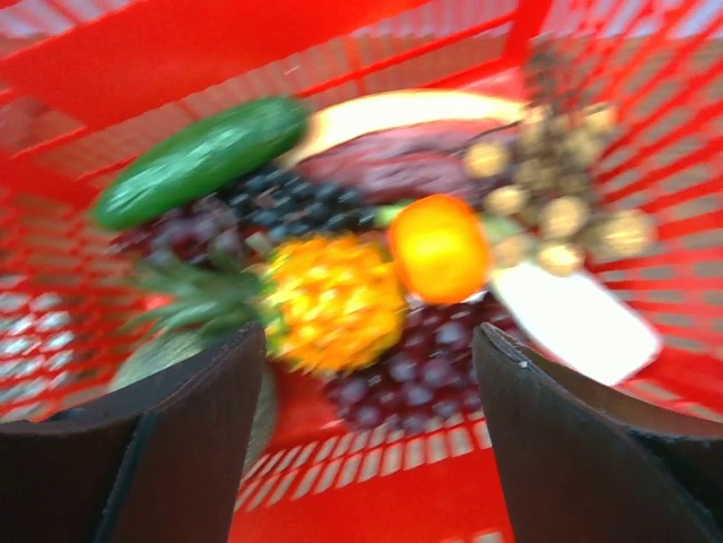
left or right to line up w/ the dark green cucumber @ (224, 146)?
left

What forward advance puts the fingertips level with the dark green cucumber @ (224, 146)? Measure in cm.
approximately 17.8 cm

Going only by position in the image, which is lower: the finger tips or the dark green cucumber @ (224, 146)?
the finger tips

